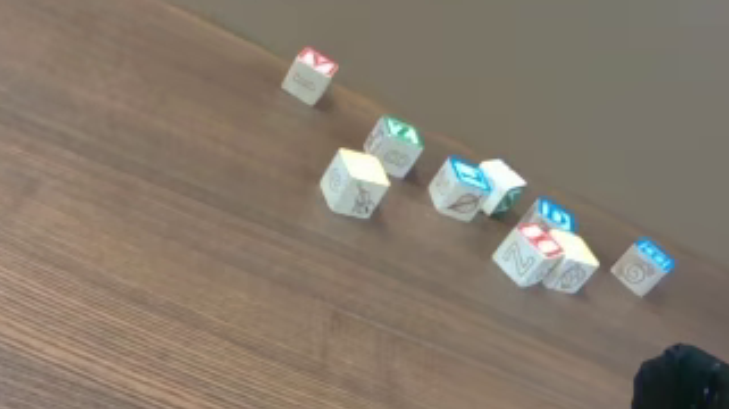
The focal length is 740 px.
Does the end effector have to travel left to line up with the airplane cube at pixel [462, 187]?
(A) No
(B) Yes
A
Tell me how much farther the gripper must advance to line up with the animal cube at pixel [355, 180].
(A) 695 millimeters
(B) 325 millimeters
B
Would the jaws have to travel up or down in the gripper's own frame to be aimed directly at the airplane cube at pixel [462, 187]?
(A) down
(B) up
A
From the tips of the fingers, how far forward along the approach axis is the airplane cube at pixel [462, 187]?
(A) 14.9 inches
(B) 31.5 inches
A
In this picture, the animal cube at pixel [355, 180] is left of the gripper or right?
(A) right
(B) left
A
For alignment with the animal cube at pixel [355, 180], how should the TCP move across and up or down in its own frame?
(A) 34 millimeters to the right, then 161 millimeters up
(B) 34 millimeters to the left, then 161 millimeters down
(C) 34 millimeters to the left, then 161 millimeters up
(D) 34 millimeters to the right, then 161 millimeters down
D
